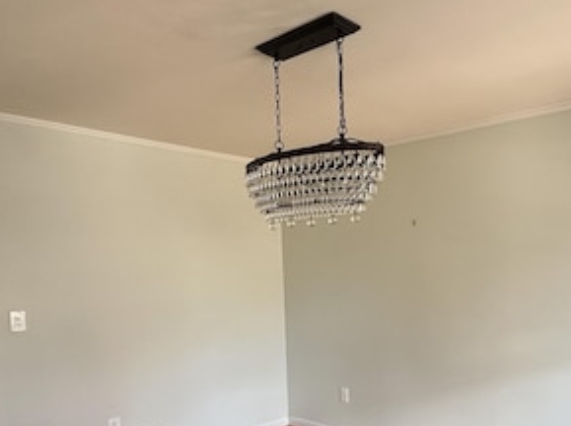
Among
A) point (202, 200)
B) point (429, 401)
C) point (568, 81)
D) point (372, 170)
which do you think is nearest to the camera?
point (372, 170)

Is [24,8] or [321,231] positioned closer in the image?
[24,8]

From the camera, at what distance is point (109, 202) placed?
3.92 m

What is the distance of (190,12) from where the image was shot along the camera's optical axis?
2100 millimetres

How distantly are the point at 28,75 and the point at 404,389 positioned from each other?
288 centimetres

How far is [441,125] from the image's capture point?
3.43m

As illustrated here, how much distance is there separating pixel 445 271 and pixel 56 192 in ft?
8.36

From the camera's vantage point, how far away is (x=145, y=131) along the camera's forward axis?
385 centimetres

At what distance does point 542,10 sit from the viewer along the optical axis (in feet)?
6.16

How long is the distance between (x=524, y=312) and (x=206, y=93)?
7.24 feet

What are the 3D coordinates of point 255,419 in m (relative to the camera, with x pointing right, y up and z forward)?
(-0.25, -1.82, 4.42)

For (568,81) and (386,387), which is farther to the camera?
(386,387)

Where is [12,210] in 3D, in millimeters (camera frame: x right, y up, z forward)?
(-1546, -40, 3568)

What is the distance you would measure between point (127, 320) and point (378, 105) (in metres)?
2.29

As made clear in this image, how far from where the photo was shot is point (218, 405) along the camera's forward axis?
4243 mm

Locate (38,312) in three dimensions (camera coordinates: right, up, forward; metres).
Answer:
(-1.47, -0.67, 3.57)

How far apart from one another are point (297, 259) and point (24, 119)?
6.84ft

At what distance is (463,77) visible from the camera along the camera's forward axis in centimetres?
258

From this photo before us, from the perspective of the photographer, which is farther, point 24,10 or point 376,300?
point 376,300

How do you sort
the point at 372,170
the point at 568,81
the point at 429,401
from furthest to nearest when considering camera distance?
the point at 429,401 > the point at 568,81 > the point at 372,170

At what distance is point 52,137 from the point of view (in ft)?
12.3

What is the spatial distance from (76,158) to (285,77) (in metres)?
1.76

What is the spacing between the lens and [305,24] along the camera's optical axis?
212 cm
